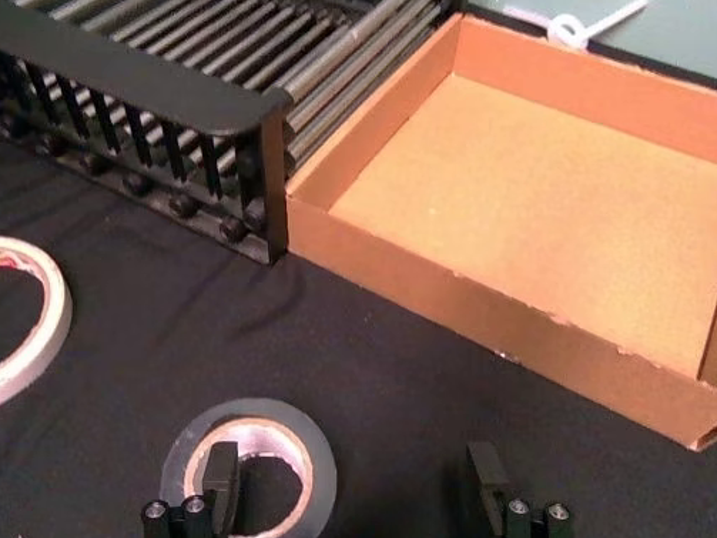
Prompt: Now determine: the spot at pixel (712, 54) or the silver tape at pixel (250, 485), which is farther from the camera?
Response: The spot at pixel (712, 54)

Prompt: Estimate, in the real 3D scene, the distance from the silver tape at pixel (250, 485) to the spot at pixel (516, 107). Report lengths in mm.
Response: 284 millimetres

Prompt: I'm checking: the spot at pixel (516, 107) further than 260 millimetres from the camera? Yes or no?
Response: Yes

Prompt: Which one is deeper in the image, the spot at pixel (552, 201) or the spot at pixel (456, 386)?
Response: The spot at pixel (552, 201)

